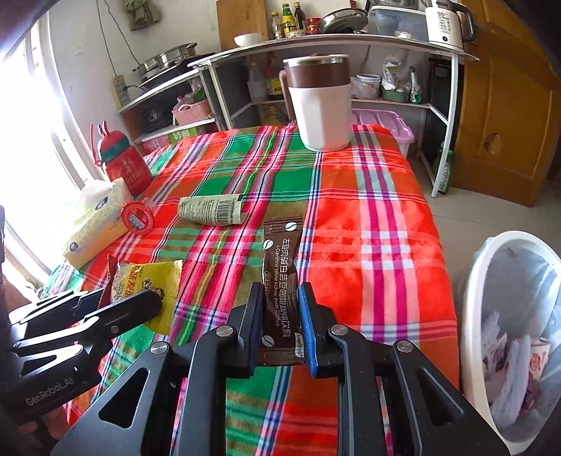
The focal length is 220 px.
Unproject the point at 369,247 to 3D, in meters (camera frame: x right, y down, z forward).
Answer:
(0.074, 0.009, 0.166)

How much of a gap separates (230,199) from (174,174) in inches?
7.61

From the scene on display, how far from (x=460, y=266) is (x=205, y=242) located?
906mm

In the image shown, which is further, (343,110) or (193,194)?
(193,194)

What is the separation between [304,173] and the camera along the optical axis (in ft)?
0.809

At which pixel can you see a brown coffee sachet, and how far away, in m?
(281, 274), 0.125 m

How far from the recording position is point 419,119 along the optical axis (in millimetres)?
909

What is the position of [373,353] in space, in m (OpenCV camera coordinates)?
(0.036, 0.045, 0.069)

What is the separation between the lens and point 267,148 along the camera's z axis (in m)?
0.319

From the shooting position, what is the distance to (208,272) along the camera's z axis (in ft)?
0.602

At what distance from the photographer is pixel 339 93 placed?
0.216 meters

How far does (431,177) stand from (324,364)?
1159 millimetres

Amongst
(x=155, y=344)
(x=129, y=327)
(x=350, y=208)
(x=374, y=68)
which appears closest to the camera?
(x=155, y=344)

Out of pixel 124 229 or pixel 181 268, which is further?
pixel 124 229

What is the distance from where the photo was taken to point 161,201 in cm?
27.9

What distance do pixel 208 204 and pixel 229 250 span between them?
6.1 centimetres

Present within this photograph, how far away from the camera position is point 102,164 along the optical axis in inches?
10.66

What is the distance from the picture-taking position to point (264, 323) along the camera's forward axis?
0.111 metres

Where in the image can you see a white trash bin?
(512, 337)
